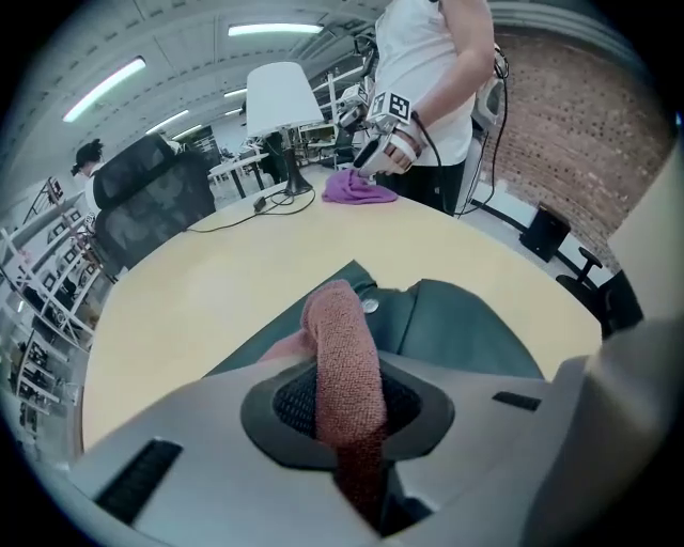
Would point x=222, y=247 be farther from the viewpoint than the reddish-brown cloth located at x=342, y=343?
Yes.

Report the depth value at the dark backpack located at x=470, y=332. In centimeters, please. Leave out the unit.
10.2

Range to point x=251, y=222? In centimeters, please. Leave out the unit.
37.7

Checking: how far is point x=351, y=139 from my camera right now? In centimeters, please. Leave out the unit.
218.6

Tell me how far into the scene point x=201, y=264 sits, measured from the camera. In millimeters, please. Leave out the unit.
284

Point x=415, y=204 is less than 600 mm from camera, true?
Yes.

